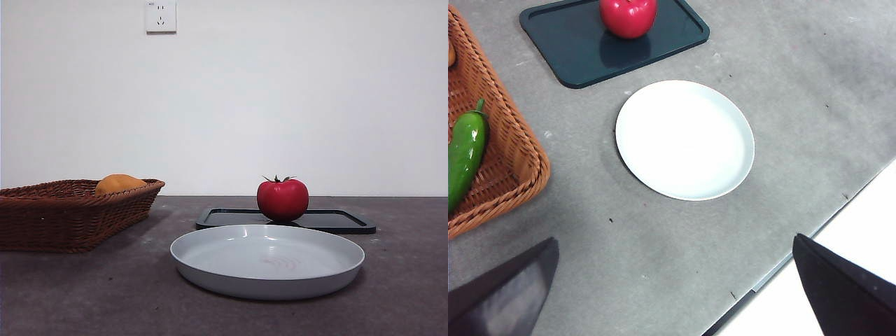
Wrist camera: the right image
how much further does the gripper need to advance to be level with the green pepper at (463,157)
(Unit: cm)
20.1 cm.
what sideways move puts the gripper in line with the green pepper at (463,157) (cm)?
Left: 21.7 cm.
